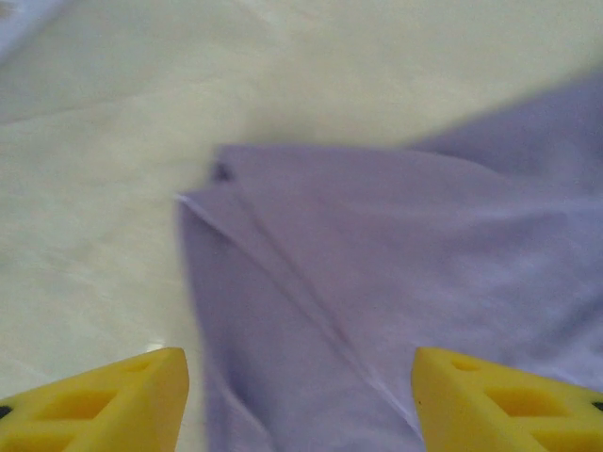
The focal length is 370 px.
Operator: Camera distance of the point at (418, 365)?
[1] 0.490 m
[2] 0.089 m
[3] 0.157 m
[4] 0.277 m
Robot: 2
Operator: what is distance of the point at (174, 119) to the camera
[1] 0.152 m
[2] 0.314 m
Robot: 1
Operator: What's the depth to the point at (368, 318)?
[1] 0.093 m
[2] 0.049 m
[3] 0.176 m
Robot: 3
Operator: Between the point at (345, 256) and the point at (174, 119), what's the distance?
[1] 0.094 m
[2] 0.048 m
[3] 0.362 m
[4] 0.185 m
Robot: 1
Operator: The point at (131, 385) and the point at (488, 29): distance?
[1] 0.081 m
[2] 0.175 m
Robot: 2
Operator: which is deeper the point at (131, 385) or the point at (345, 256)
[1] the point at (131, 385)
[2] the point at (345, 256)
Robot: 2
